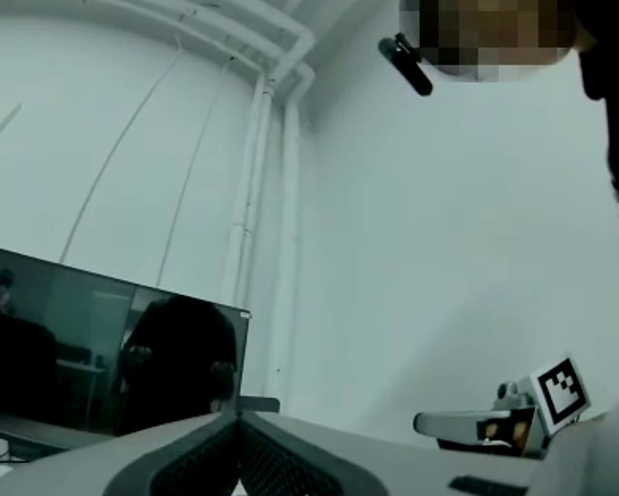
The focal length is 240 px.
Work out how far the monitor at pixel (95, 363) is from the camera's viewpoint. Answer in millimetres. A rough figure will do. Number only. 286
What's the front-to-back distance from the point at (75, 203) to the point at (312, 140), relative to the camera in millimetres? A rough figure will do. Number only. 1090
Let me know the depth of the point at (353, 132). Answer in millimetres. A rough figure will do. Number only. 1396
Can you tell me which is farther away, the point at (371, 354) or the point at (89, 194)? point at (371, 354)
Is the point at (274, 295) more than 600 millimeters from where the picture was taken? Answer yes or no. Yes
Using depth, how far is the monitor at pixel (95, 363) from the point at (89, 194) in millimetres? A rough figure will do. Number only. 593
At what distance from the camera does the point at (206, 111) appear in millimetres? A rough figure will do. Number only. 1085
